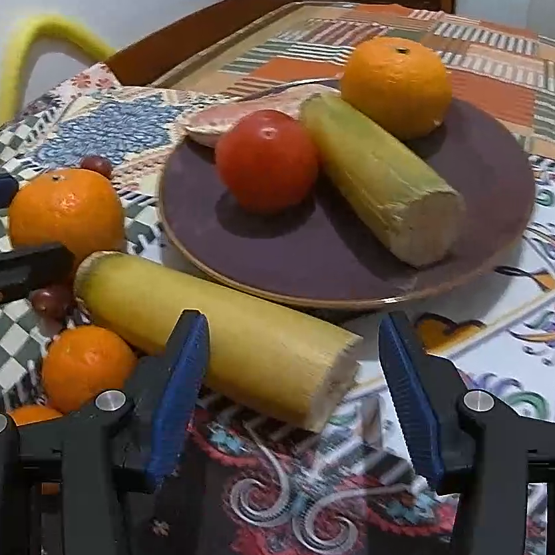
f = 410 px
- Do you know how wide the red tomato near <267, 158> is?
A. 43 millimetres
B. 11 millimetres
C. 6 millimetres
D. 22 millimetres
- A
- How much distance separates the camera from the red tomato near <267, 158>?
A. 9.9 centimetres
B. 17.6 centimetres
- B
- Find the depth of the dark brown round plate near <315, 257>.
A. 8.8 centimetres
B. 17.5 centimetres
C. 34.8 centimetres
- B
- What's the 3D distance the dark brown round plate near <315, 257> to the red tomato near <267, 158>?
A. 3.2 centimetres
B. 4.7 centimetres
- B
